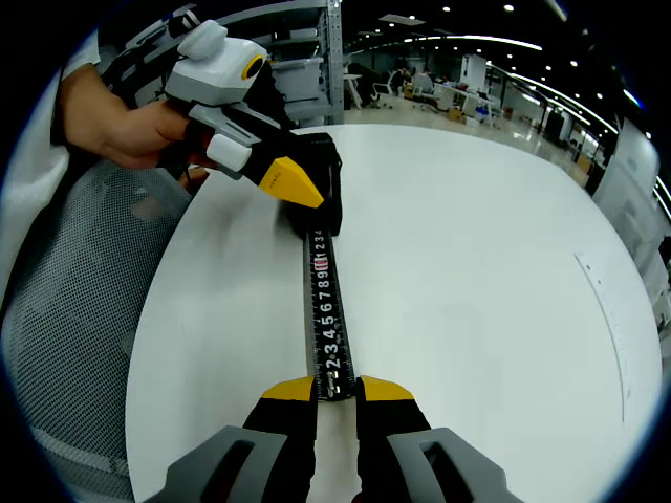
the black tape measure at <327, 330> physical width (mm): 26
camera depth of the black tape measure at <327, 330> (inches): 5
